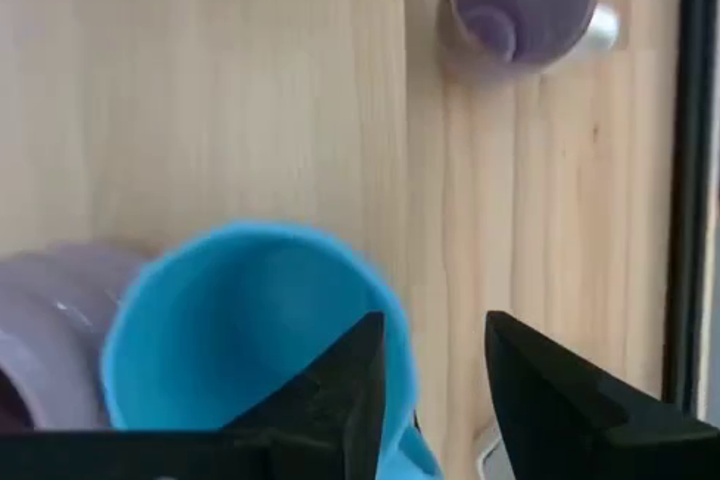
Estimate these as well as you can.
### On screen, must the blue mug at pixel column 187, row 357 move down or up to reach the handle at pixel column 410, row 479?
Down.

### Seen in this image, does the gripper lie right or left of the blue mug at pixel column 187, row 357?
Right.

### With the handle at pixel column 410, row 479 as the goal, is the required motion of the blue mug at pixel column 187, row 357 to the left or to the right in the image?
Right.

